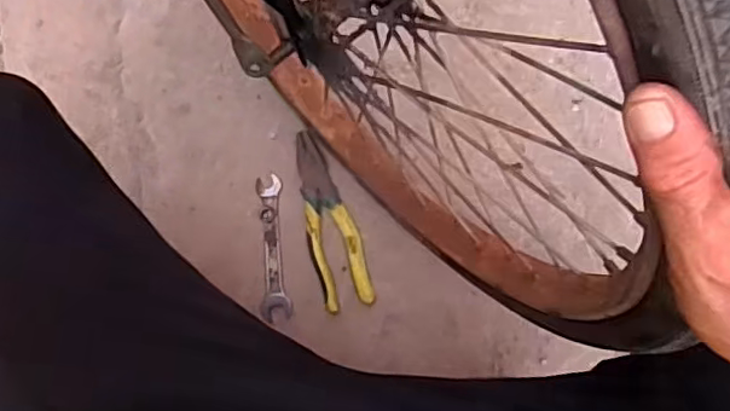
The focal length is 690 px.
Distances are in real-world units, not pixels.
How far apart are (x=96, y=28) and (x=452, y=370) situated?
565 millimetres

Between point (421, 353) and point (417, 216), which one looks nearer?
point (417, 216)

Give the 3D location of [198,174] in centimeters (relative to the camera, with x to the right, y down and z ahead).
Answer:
(-18.8, -3.5, 78.5)

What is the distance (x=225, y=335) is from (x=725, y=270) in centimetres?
33.7

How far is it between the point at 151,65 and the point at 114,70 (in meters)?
0.047

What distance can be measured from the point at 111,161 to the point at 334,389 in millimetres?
463

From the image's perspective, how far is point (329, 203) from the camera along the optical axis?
0.752m

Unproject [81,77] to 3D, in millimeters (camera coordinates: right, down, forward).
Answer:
(-330, -148, 808)

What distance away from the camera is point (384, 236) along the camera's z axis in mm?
762

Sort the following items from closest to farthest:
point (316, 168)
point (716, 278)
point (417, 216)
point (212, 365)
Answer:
point (716, 278) → point (212, 365) → point (417, 216) → point (316, 168)

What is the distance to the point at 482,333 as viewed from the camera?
2.474 ft

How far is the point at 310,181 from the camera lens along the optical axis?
75.7 cm

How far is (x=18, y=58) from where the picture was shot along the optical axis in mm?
827

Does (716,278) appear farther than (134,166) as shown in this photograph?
No

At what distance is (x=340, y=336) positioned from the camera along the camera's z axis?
2.502 ft

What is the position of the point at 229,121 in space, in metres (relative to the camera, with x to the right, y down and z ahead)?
(-0.152, -0.094, 0.778)

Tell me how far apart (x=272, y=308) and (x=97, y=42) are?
37.0 cm

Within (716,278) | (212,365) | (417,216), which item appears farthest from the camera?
(417,216)

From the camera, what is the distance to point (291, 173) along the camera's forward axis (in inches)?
30.04

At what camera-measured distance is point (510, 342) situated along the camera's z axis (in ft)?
2.455

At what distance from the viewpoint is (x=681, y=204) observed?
23.3cm

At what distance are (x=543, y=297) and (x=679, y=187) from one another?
0.986 feet

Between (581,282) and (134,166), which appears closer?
(581,282)
